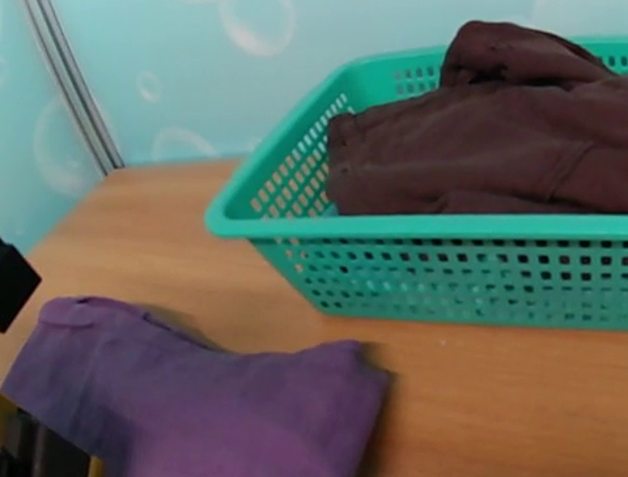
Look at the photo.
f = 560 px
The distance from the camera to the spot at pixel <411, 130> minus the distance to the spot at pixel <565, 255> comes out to 12.1 cm.
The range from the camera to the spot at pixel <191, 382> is 33.4 cm.
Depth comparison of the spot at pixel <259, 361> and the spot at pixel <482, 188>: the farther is the spot at pixel <259, 361>.
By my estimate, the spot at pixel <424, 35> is 49.4 cm from the camera.
